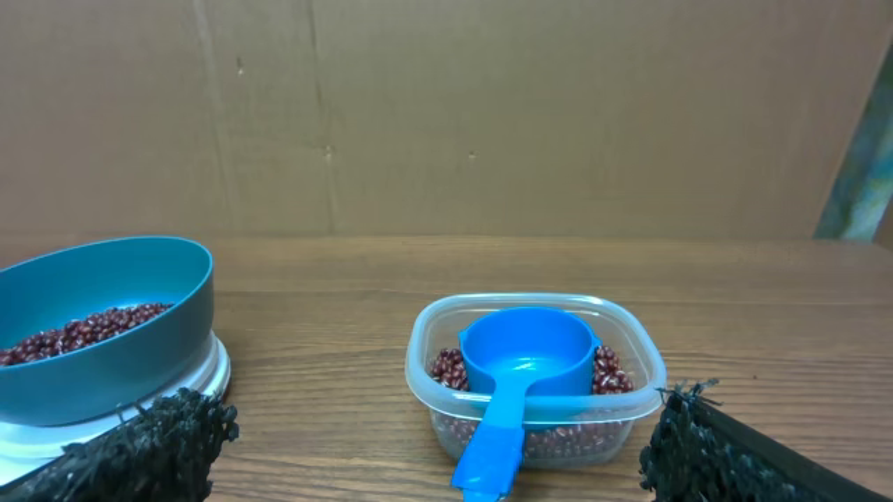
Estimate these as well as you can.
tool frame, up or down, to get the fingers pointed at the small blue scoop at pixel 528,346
To aim directly at the small blue scoop at pixel 528,346, the end effector must shift, in its own frame, down.

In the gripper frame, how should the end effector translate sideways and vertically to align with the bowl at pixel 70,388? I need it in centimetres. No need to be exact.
In gripper coordinates, pointing the fingers straight at the bowl at pixel 70,388 calls for a shift of 21 centimetres left and 11 centimetres down.

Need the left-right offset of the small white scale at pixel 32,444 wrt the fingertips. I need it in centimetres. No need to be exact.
The left/right gap between the gripper fingers and the small white scale at pixel 32,444 measures 25 centimetres left.

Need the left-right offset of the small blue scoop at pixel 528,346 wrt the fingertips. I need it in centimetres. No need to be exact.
The left/right gap between the gripper fingers and the small blue scoop at pixel 528,346 measures 6 centimetres right.

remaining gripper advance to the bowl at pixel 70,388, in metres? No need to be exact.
The along-axis distance from the fingertips to the bowl at pixel 70,388 works out to 0.12 metres.

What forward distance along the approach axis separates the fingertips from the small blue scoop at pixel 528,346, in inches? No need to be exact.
The forward distance from the fingertips along the gripper's axis to the small blue scoop at pixel 528,346 is 8 inches.

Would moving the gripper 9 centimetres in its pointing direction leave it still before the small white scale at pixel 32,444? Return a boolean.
True

